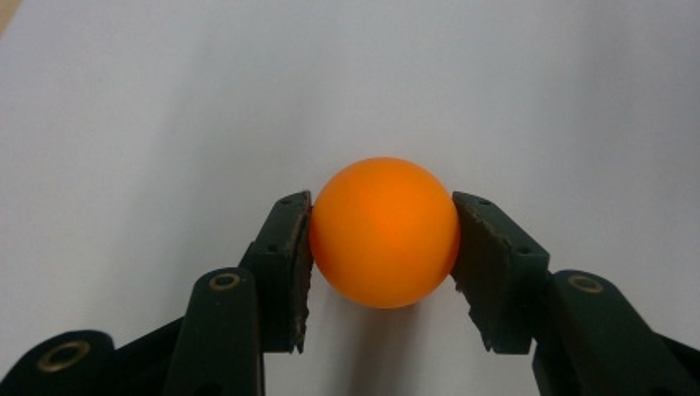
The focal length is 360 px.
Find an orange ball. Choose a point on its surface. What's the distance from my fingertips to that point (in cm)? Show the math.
Where the fingertips would meet: at (380, 221), depth ~ 11.4 cm
Orange ball: at (385, 223), depth ~ 7.5 cm
Forward = object depth - fingertip depth = 7.5 - 11.4 = -3.9 cm
Right of the fingertips ~ -0.2 cm
Down from the fingertips ~ -0.2 cm
Straight-line distance = sqrt(forward**2 + right**2 + down**2) = sqrt((-3.9)**2 + (-0.2)**2 + (-0.2)**2) = 3.9 cm
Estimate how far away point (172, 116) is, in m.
0.155
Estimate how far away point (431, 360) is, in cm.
12.3
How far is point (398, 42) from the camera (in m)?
0.158
